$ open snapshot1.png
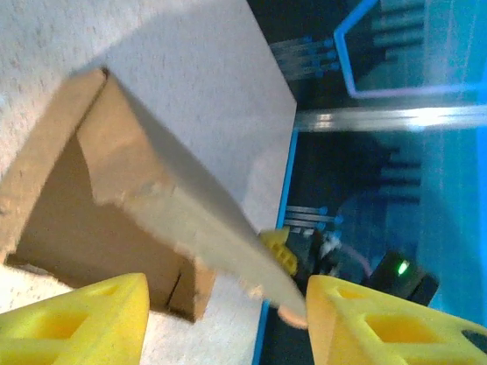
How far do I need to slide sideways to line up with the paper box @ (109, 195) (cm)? left: 7.1
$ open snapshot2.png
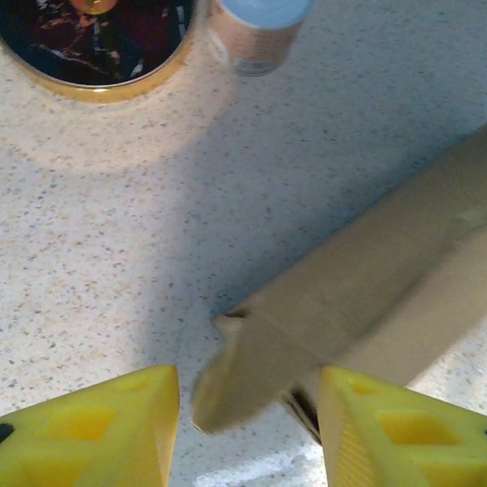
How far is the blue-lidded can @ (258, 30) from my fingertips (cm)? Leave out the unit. 25.0
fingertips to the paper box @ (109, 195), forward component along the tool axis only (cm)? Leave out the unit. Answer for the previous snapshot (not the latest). 10.7
